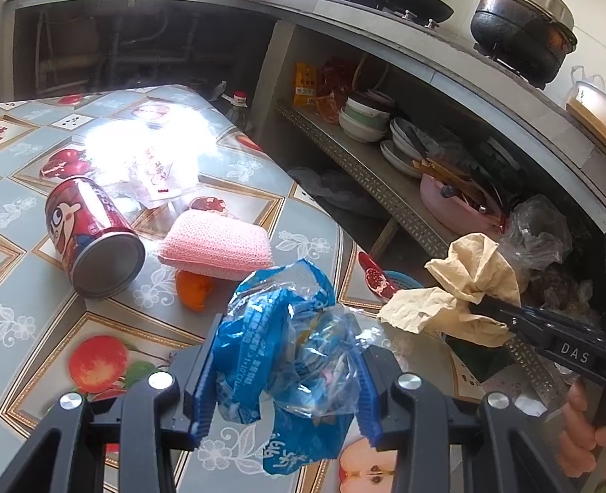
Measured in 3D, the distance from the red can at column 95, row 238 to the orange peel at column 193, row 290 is 3.3 inches.
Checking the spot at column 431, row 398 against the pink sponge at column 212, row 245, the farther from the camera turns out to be the pink sponge at column 212, row 245.
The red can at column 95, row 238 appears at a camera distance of 6.7 inches.
